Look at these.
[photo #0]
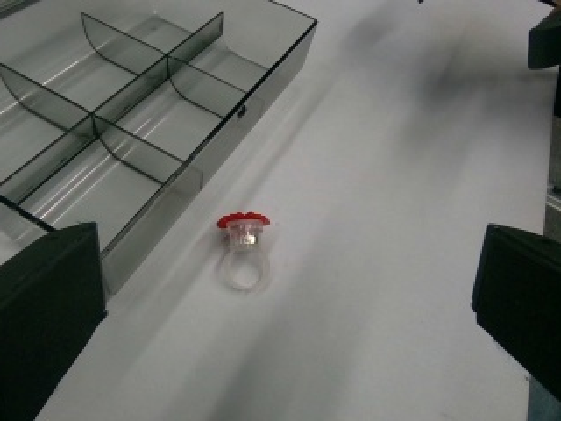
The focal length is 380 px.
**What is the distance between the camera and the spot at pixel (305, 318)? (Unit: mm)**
Seen from the camera, the spot at pixel (305, 318) lies at a depth of 168 mm.

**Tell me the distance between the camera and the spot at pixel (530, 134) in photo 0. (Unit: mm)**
From where the picture was taken, the spot at pixel (530, 134) in photo 0 is about 277 mm away.

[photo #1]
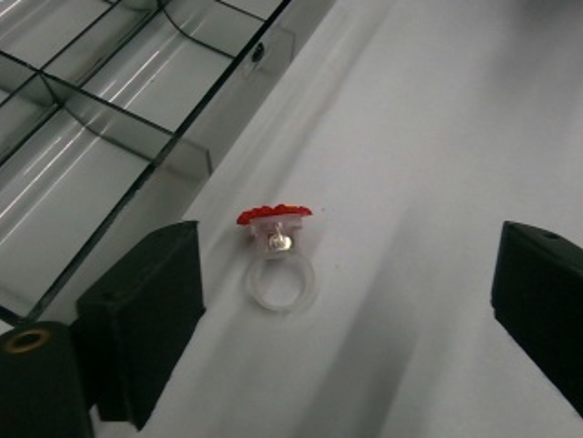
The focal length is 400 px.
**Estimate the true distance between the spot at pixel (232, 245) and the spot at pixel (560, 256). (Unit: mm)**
A straight line from the spot at pixel (232, 245) to the spot at pixel (560, 256) would be 97 mm long.

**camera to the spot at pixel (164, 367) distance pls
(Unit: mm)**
By my estimate, the spot at pixel (164, 367) is 76 mm from the camera.

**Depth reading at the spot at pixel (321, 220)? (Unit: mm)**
The spot at pixel (321, 220) is at a depth of 143 mm.

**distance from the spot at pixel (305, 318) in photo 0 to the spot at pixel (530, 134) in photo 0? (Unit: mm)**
Measured in 3D, the distance from the spot at pixel (305, 318) in photo 0 to the spot at pixel (530, 134) in photo 0 is 221 mm.

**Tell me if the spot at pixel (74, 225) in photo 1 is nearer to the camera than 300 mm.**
Yes.

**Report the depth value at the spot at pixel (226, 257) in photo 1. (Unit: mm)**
The spot at pixel (226, 257) in photo 1 has a depth from the camera of 135 mm.

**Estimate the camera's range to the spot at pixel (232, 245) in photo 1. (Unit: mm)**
The range from the camera to the spot at pixel (232, 245) in photo 1 is 137 mm.

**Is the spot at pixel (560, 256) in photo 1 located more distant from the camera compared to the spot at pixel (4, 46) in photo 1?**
No.

